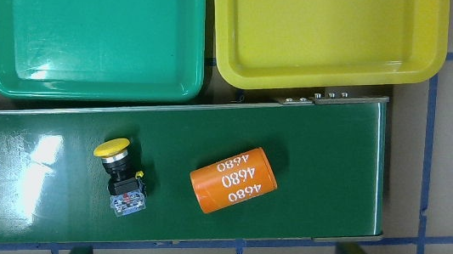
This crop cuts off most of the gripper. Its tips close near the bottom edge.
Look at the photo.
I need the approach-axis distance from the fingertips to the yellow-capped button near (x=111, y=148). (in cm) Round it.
Approx. 25 cm.

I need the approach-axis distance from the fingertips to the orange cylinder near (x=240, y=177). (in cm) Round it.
Approx. 24 cm.

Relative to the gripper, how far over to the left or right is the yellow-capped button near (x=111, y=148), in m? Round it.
My estimate is 0.09 m left.

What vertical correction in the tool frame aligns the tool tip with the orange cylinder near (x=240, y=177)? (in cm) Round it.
It's 4 cm down.

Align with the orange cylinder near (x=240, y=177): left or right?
I'd say right.

